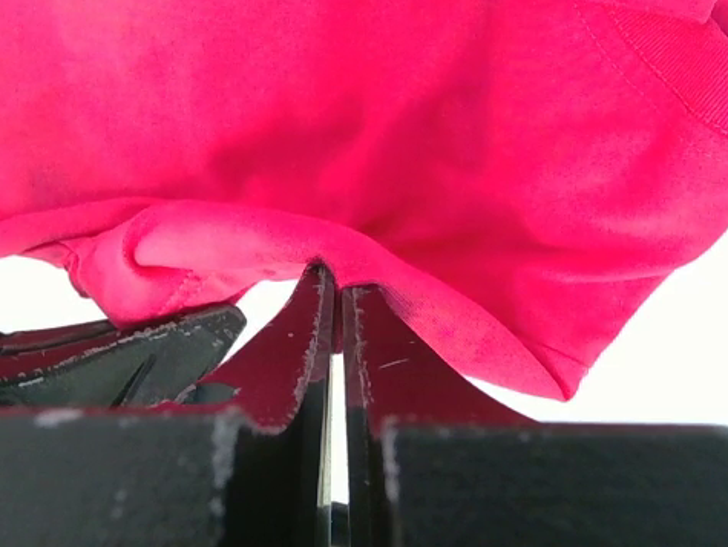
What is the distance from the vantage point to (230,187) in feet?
0.667

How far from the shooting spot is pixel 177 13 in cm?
17.9

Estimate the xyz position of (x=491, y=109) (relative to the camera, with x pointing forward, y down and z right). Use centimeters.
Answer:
(18.2, -5.0, 3.9)

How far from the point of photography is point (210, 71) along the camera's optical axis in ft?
0.611

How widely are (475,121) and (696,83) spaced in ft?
0.198

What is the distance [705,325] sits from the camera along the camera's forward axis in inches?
8.86

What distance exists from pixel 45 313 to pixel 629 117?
294 millimetres

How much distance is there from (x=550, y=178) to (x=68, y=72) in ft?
0.543

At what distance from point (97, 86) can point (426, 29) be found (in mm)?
114

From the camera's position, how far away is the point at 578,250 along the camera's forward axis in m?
0.185

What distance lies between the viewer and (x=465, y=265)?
19.3 cm

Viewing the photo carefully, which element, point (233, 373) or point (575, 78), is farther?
point (575, 78)

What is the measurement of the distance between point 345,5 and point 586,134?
8.0 cm

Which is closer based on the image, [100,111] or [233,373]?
[233,373]

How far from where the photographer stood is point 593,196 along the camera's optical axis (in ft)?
0.586

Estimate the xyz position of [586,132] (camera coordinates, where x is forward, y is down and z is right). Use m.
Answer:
(0.174, -0.041, 0.064)

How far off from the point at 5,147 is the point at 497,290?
19.2cm

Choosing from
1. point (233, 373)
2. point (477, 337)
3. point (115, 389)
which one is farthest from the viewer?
point (115, 389)

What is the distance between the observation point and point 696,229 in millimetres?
170

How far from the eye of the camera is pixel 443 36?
174mm

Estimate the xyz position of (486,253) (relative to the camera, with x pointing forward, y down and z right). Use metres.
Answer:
(0.193, -0.006, 0.039)

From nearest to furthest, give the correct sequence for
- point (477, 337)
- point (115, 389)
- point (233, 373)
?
point (233, 373), point (477, 337), point (115, 389)

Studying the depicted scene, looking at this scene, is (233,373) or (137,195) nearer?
(233,373)
